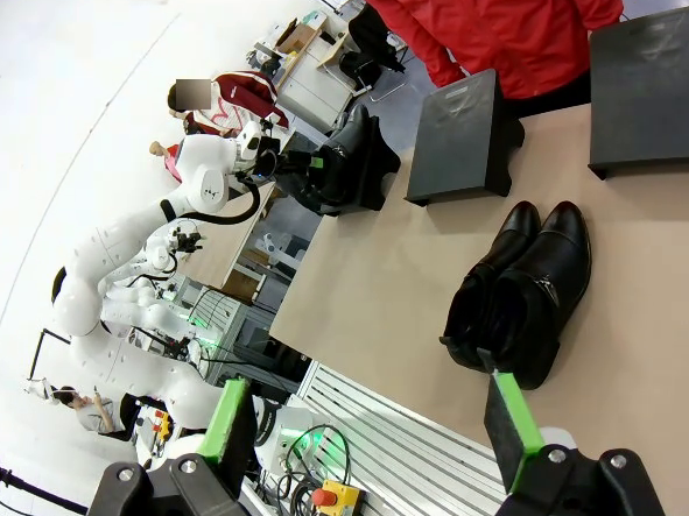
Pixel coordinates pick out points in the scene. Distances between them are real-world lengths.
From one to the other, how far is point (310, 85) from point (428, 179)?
427.9cm

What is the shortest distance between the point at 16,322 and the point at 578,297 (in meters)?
4.954

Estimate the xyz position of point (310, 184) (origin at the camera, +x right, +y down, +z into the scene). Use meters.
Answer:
(-0.087, -0.188, 1.070)

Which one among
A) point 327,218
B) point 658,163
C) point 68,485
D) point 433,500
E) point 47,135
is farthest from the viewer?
point 47,135

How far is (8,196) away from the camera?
11.769ft

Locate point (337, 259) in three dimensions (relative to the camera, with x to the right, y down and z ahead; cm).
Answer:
(-1.8, 0.3, 108.9)

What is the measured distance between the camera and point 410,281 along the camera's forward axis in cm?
80.4

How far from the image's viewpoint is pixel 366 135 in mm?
1013

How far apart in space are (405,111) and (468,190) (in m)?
3.011

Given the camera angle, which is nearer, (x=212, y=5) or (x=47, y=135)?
(x=47, y=135)

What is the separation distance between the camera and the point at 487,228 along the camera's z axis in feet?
2.297

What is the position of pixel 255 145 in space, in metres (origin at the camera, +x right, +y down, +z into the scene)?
(-0.200, -0.256, 0.921)

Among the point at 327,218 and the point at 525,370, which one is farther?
the point at 327,218

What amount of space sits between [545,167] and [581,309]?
281 millimetres

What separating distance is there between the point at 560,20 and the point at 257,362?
206.7 cm

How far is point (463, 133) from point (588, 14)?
0.404 meters

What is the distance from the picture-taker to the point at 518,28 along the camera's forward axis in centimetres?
73.5

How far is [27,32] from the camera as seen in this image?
3.496 metres

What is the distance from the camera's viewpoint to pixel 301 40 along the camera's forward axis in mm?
4491

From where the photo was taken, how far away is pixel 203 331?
6.713 feet

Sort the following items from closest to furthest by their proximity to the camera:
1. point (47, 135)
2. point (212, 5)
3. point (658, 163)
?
1. point (658, 163)
2. point (47, 135)
3. point (212, 5)

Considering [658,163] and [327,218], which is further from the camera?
[327,218]

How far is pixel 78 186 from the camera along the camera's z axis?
13.277ft
